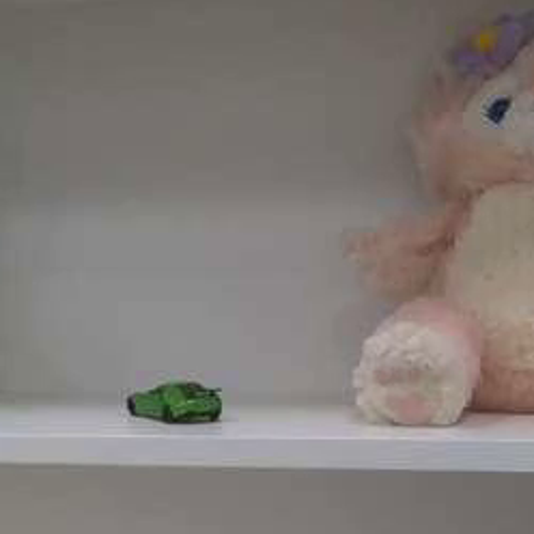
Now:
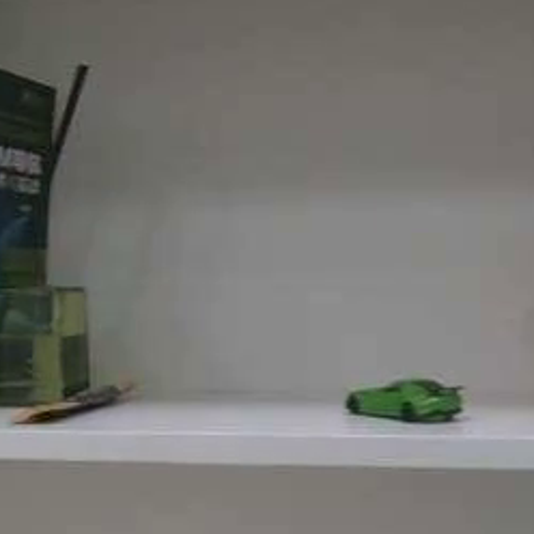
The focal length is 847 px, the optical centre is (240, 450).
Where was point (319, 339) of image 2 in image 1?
[143, 343]
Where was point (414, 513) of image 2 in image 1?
[237, 510]
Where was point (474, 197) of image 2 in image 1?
[281, 206]
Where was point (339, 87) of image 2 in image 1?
[152, 101]
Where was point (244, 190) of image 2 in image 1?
[69, 200]
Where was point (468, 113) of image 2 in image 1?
[272, 126]
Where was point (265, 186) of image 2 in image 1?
[88, 196]
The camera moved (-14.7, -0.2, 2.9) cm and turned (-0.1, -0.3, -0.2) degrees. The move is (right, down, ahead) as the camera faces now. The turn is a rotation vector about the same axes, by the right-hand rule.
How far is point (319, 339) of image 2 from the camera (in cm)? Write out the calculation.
Match in image 1: (143, 343)
Lens distortion: small
Without the rotation = (143, 343) rotated by (0.1, 0.3, 0.2) degrees = (148, 341)
Parallax in x = 148 - 319 = -171 px
Pixels from centre = 148 - 240 = -92 px
Depth = (focal length * move right - pixels from centre * move ahead) / parallax = (847 * (-14.7) - (-92) * 2.9) / (-171) = (-12450.9 - (-266.8)) / (-171) = -12184.1 / (-171) = 71.3 cm
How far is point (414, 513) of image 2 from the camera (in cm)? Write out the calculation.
Match in image 1: (237, 510)
Lens distortion: small
Without the rotation = (237, 510) rotated by (0.1, 0.3, 0.2) degrees = (241, 509)
Parallax in x = 241 - 414 = -173 px
Pixels from centre = 241 - 240 = 1 px
Depth = (focal length * move right - pixels from centre * move ahead) / parallax = (847 * (-14.7) - 1 * 2.9) / (-173) = (-12450.9 - 2.9) / (-173) = -12453.8 / (-173) = 72.0 cm
